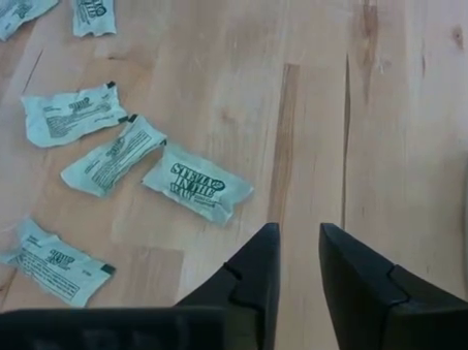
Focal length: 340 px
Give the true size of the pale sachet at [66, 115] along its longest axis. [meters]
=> 0.056
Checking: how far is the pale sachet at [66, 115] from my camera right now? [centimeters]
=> 20.7
